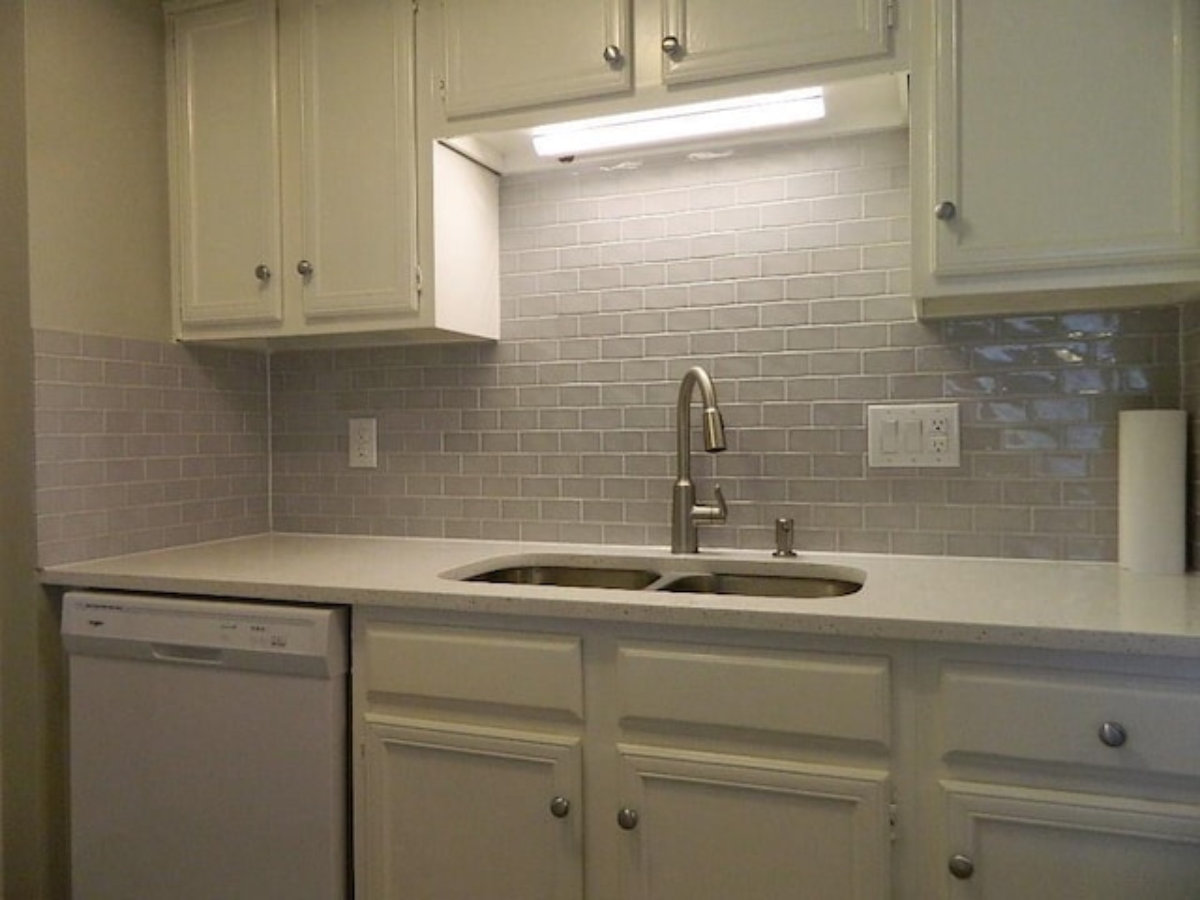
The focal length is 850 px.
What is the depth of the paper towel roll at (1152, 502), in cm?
161.0
